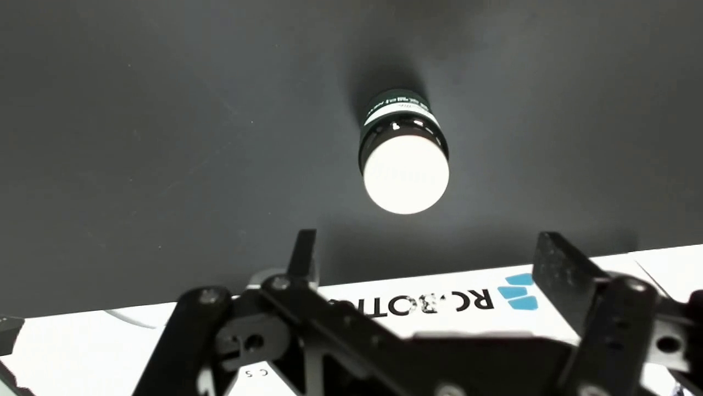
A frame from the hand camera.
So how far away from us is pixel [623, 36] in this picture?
Somewhere near 0.322 m.
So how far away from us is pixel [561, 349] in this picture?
Somewhere near 0.092 m.
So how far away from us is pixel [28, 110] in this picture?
Somewhere near 0.367 m.
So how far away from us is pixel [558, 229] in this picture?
Somewhere near 0.408 m.
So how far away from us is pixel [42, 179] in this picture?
Somewhere near 0.399 m.
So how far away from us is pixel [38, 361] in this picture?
Somewhere near 0.523 m.
